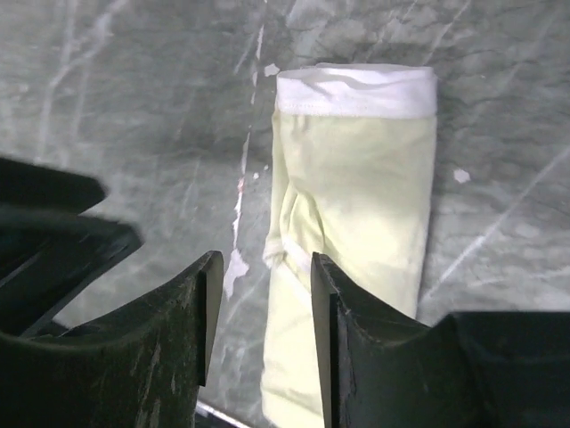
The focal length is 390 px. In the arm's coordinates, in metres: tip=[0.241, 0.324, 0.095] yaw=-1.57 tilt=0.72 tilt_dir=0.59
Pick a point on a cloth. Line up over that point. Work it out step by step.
Cloth: pixel (354, 111)
Spot straight below the gripper: (320, 219)
Gap right in the image ≈ 0.019 m
Gap up in the image ≈ 0.055 m
Image right, in the arm's axes = (cos(yaw), sin(yaw)) = (cos(-1.57), sin(-1.57)) = (0.001, -1.000)
Image up, in the arm's axes = (-sin(yaw), cos(yaw)) = (1.000, 0.001)
Move = gap right × image right + gap up × image up = 0.019 × (0.001, -1.000) + 0.055 × (1.000, 0.001) = (0.055, -0.019) m
Target = tip + move = (0.241, 0.324) + (0.055, -0.019) = (0.296, 0.305) m
Distance to move = √(0.055² + (-0.019)²) = 0.058 m
Lined up before the move (within 0.02 m)? 0.058 ≥ 0.02, so no
